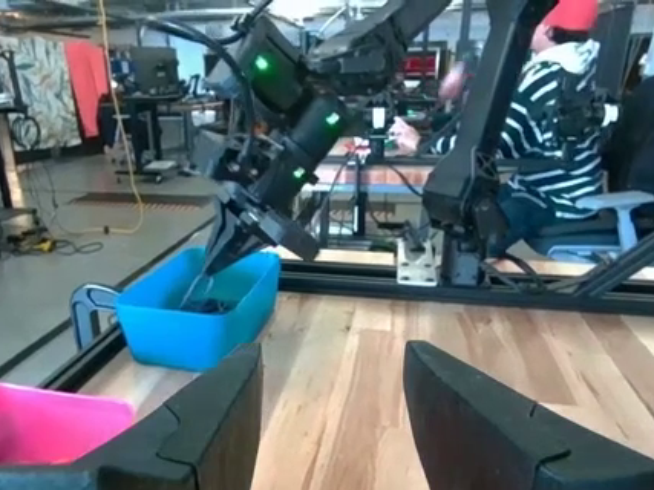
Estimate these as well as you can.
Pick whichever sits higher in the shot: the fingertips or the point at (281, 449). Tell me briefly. The fingertips are higher in the shot.
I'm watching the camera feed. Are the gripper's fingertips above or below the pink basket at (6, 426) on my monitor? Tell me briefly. The gripper's fingertips appear above the pink basket at (6, 426) in the photo.
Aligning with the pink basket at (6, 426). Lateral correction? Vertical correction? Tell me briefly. That's 0.215 m to the left and 0.162 m down.
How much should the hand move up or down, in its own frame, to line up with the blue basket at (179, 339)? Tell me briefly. You'd move 0.158 m down.
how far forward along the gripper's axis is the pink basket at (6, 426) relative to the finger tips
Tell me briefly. The pink basket at (6, 426) is 0.196 m ahead.
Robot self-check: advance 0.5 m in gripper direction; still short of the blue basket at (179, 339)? no
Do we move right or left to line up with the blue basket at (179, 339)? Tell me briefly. My answer: left.
